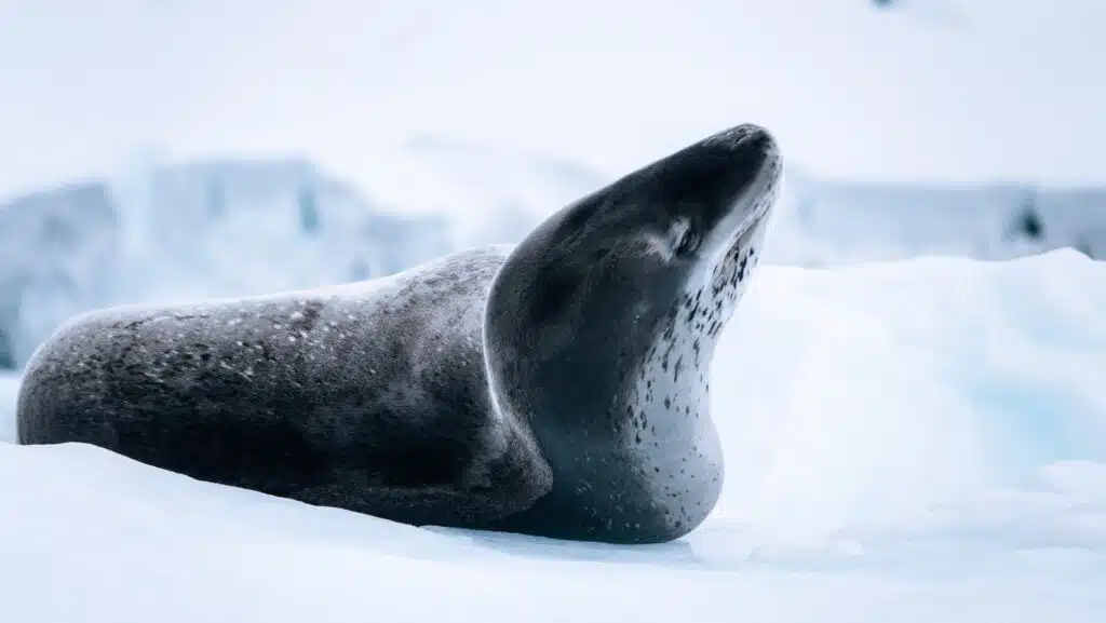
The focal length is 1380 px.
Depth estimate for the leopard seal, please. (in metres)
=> 3.43 m.
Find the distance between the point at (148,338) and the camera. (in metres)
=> 3.45 m.
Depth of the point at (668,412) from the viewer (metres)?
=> 3.12 m.
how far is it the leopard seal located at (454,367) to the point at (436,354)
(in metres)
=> 0.06 m.
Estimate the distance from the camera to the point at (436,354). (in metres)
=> 3.44 m.
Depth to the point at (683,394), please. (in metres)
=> 3.14 m.
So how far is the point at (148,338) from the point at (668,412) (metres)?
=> 1.32 m.
